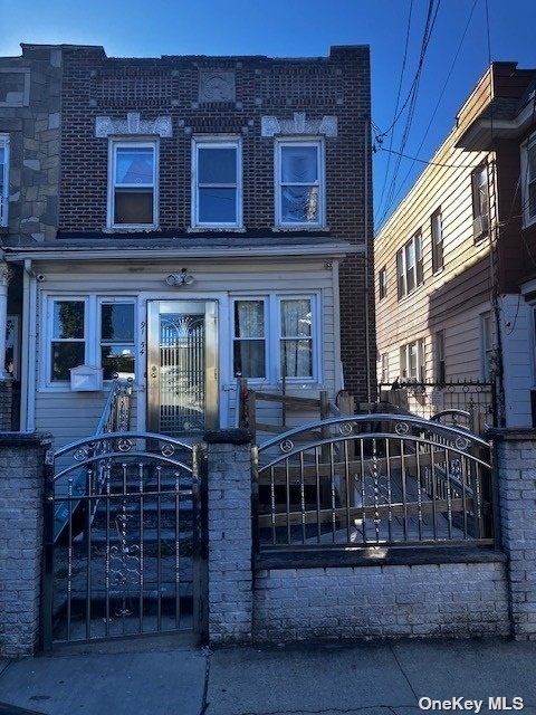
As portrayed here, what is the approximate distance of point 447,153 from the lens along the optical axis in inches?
543

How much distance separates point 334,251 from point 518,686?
6478mm

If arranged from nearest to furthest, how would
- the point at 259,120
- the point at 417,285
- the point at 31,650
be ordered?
the point at 31,650, the point at 259,120, the point at 417,285

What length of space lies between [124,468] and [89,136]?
779 cm

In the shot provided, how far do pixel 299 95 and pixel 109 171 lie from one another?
3.64 metres

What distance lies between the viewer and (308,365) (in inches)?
375

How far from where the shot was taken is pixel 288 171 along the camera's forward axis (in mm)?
10500

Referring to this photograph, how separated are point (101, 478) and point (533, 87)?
380 inches

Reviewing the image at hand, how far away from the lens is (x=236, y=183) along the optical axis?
10.4 meters

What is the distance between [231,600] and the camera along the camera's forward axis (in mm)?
4289

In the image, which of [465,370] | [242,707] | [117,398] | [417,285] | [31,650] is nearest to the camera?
[242,707]

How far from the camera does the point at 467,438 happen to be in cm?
471

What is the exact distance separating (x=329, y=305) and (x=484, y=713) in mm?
6612

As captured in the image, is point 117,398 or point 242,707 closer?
point 242,707

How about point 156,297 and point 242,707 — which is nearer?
point 242,707

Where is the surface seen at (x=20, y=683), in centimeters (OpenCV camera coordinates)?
(-160, 211, 382)

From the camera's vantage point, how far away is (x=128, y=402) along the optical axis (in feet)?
29.9

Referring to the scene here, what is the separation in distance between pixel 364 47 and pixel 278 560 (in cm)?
956

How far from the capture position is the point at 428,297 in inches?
612

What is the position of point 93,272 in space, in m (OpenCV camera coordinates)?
(-2.77, -1.35, 9.31)

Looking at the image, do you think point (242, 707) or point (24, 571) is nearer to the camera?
point (242, 707)

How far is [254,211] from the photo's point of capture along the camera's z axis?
10258 millimetres

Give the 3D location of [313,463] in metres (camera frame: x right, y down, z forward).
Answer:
(0.56, 1.31, 7.29)
